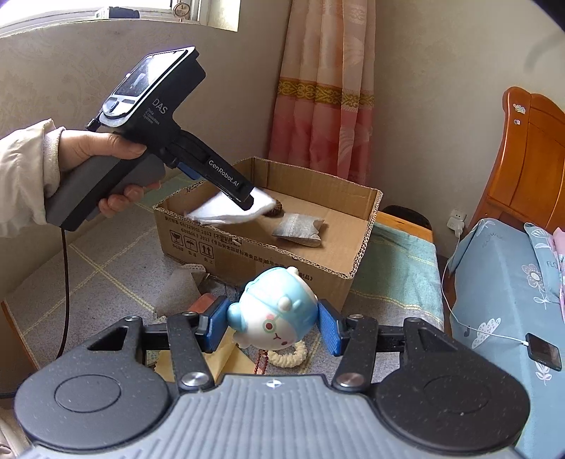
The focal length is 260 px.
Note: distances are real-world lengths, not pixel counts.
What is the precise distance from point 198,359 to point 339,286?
19.2 centimetres

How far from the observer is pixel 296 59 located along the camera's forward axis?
723 millimetres

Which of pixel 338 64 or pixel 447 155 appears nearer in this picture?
pixel 338 64

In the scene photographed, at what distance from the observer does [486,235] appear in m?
0.748

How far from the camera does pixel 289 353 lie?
0.790 ft

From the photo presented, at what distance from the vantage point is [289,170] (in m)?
0.464

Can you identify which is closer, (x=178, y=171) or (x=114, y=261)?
(x=114, y=261)

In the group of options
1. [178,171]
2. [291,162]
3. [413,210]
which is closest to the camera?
[178,171]

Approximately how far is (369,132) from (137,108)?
948 millimetres

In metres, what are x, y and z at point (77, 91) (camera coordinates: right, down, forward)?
(-0.305, -0.234, 0.271)

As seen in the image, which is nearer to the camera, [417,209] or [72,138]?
[72,138]

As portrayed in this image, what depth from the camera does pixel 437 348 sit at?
0.072 m

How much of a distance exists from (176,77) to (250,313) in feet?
0.563

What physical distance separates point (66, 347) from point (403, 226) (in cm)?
57.0

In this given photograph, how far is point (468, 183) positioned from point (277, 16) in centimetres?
107.2

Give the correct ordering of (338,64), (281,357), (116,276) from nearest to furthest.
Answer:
(281,357) < (116,276) < (338,64)

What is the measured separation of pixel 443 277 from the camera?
3.426ft

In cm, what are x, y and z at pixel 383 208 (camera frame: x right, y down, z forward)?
(54.6, -17.2, 123.2)

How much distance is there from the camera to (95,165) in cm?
16.7

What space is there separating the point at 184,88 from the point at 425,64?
116.0 centimetres

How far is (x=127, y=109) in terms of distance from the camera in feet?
0.485

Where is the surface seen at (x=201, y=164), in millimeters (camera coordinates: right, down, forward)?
(-62, -66, 211)

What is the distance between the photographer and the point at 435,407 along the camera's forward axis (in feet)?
0.125
